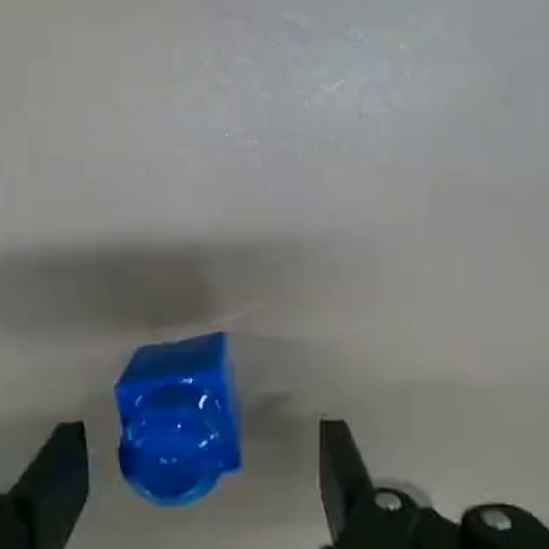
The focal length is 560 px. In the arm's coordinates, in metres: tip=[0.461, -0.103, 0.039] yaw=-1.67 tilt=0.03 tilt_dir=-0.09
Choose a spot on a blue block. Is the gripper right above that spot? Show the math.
Blue block: at (175, 387)
Going straight down, the gripper lands at: (206, 438)
Error right in the picture ~ -0.008 m
Error up in the picture ~ 0.017 m
Picture right, in the arm's axes = (cos(yaw), sin(yaw)) = (cos(-1.67), sin(-1.67)) = (-0.099, -0.995)
Picture up, in the arm's axes = (-sin(yaw), cos(yaw)) = (0.995, -0.099)
Move = error right * picture right + error up * picture up = -0.008 * (-0.099, -0.995) + 0.017 * (0.995, -0.099) = (0.018, 0.006) m
New position = tip + move = (0.461, -0.103) + (0.018, 0.006) = (0.479, -0.097) m
Distance to move = sqrt(0.018**2 + 0.006**2) = 0.019 m
Lined up (within 0.02 m)? 0.019 < 0.02, so yes
